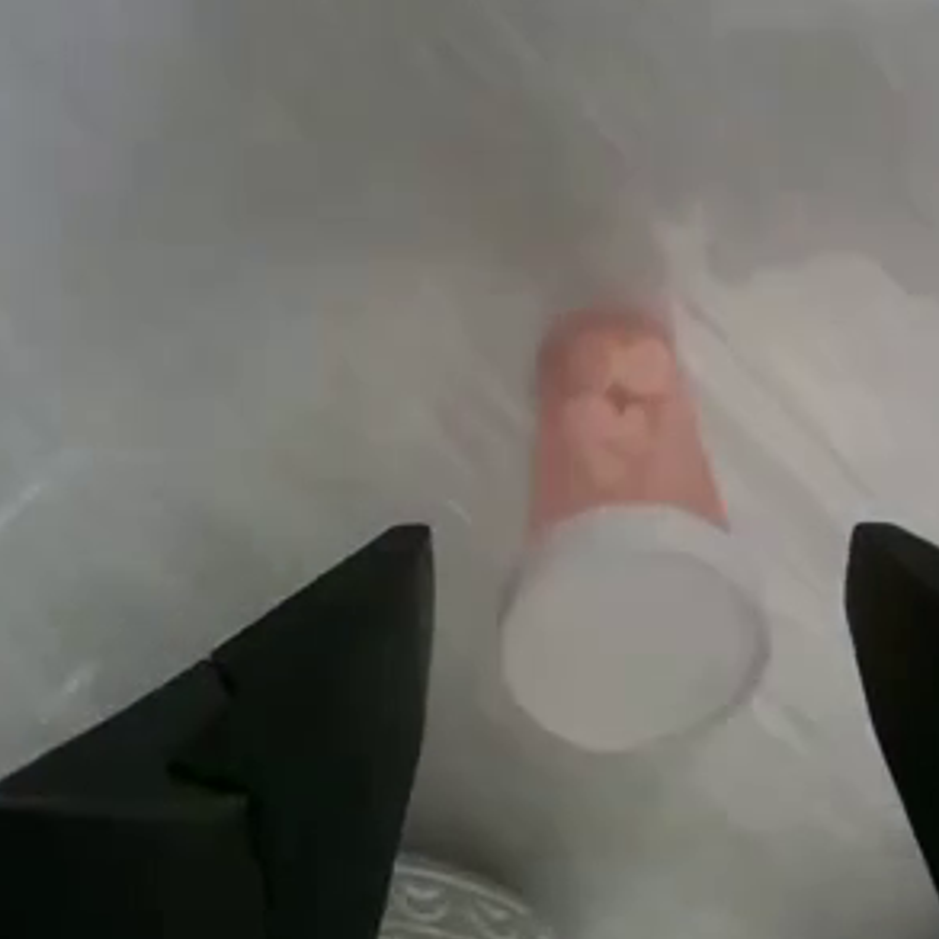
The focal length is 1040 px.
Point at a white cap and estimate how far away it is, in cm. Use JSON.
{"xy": [632, 623], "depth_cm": 10.5}
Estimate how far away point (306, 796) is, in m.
0.067
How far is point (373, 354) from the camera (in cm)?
16.4
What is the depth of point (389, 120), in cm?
14.8
